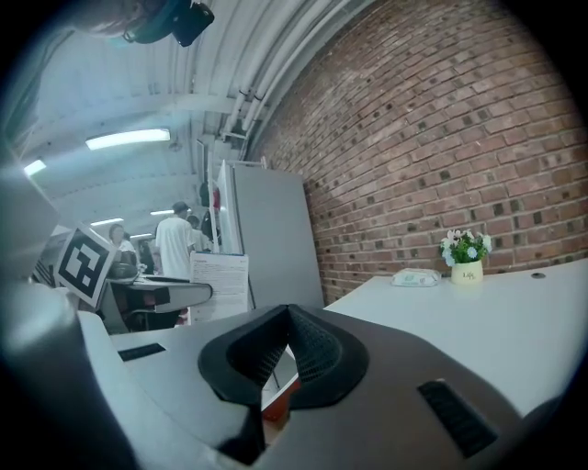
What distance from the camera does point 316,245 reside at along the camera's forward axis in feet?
3.410

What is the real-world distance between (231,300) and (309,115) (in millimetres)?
1284

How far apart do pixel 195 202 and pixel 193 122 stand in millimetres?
2865

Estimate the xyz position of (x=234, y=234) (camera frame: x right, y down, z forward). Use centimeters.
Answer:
(-29.3, 0.0, 68.2)

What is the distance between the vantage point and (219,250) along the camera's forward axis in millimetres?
1079

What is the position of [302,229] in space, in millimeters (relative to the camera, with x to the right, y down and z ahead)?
(73, -37, 922)

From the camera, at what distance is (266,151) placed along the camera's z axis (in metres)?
1.533

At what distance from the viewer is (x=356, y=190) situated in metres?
0.719

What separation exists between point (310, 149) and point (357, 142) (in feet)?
1.300

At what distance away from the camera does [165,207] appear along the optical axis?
3.347 m

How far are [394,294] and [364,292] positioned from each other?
0.126m

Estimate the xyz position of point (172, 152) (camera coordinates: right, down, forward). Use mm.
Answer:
(-2086, -1430, 1760)

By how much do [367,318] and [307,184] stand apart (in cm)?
95.2

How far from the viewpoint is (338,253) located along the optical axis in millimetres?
873

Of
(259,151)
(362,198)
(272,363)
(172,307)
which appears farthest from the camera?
(259,151)

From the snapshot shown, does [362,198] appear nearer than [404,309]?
No

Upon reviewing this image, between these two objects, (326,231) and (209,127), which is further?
(209,127)

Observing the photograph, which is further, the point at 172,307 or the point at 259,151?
the point at 259,151

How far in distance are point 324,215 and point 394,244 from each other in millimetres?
482

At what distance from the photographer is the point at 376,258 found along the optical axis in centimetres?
66.3

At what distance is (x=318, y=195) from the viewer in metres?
0.961

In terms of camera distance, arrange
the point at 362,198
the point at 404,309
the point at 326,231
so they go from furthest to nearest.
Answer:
1. the point at 326,231
2. the point at 362,198
3. the point at 404,309

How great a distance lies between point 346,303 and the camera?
0.475 metres
